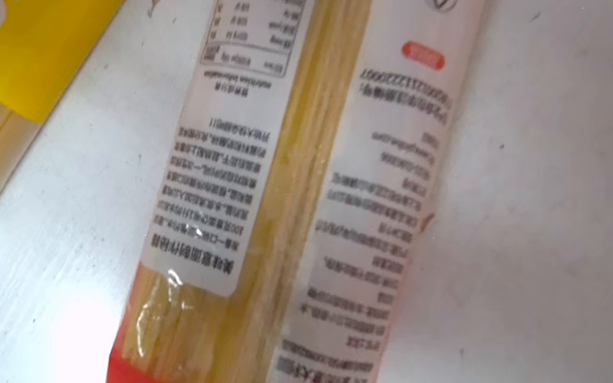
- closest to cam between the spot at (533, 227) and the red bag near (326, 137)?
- It looks like the red bag near (326, 137) is nearer.
